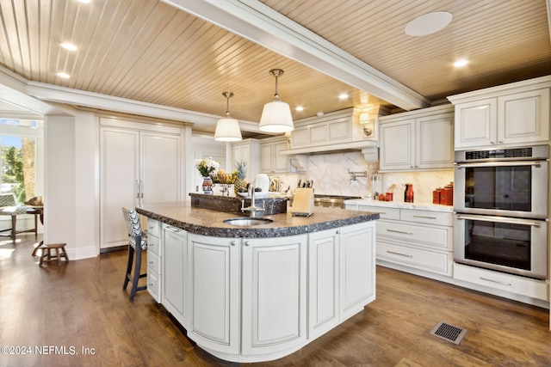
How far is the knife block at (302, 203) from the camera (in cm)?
246.3
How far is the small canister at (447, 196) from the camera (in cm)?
359.2
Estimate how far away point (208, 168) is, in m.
3.217
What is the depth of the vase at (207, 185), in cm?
342.1
